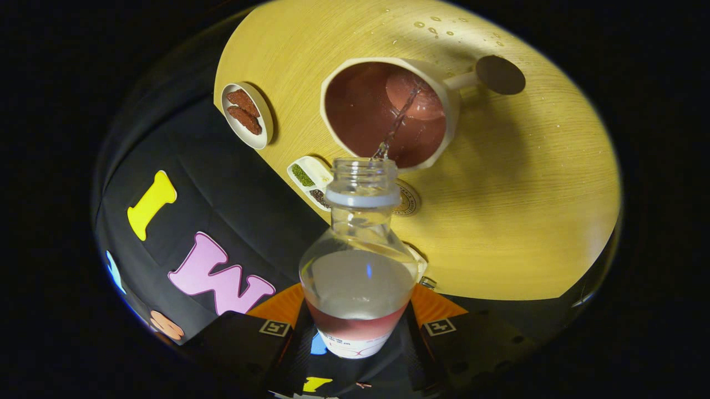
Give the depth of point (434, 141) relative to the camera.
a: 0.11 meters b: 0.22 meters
a: 0.11 meters

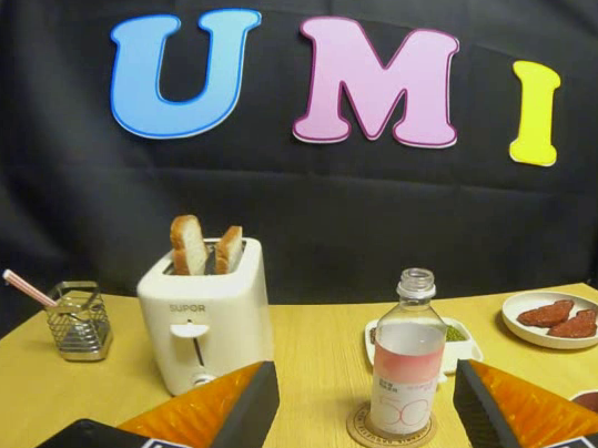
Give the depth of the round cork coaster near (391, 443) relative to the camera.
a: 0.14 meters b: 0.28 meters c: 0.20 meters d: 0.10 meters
b: 0.28 meters

